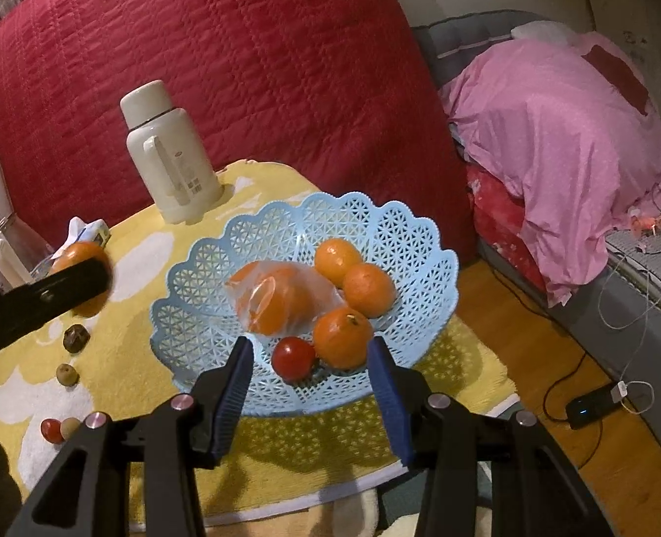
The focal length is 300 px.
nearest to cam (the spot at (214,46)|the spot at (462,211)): spot at (214,46)
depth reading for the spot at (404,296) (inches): 8.6
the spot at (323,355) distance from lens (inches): 7.2
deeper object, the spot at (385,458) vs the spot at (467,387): spot at (467,387)
